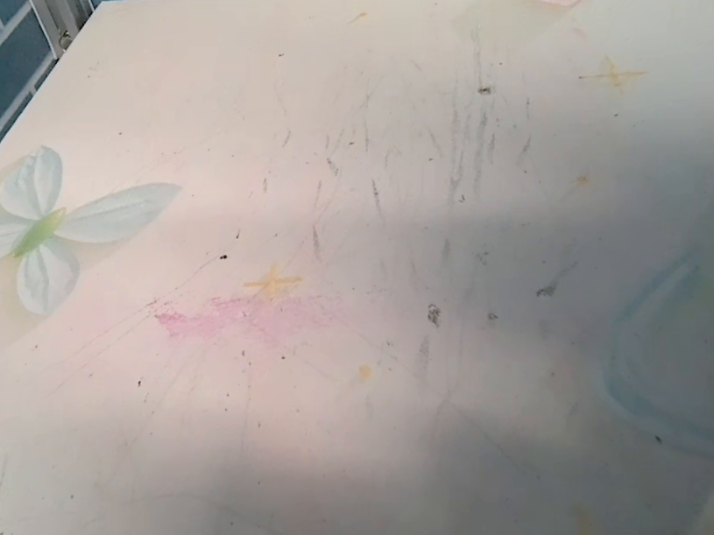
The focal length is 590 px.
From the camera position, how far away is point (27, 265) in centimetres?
25.6

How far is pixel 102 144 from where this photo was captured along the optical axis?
0.306 metres

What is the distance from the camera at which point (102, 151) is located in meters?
0.301

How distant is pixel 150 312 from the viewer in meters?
0.235

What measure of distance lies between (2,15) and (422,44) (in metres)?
0.297

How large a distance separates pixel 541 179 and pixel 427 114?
0.066m

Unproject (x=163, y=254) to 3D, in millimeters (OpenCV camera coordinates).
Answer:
(-88, -5, 255)

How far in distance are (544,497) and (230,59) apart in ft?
0.901

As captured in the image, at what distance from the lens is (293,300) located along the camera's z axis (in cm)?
23.4

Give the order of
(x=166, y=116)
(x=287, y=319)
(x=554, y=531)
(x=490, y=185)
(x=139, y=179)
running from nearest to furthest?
1. (x=554, y=531)
2. (x=287, y=319)
3. (x=490, y=185)
4. (x=139, y=179)
5. (x=166, y=116)

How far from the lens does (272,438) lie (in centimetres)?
20.0

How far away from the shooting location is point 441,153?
11.03 inches

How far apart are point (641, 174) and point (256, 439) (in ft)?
0.621

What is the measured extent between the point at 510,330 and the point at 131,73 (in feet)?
0.875

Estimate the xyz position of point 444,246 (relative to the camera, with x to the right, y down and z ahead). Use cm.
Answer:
(3.4, -0.8, 24.7)

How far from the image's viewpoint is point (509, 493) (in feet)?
0.615

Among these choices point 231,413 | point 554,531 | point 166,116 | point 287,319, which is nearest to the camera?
point 554,531

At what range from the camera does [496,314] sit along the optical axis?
22.5 centimetres

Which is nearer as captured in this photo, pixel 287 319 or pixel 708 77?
pixel 287 319

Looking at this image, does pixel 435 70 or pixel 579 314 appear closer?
pixel 579 314

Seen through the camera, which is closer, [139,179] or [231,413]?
[231,413]

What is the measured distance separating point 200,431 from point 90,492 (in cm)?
4.0

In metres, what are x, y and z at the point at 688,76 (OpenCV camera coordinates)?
(0.156, -0.086, 0.301)
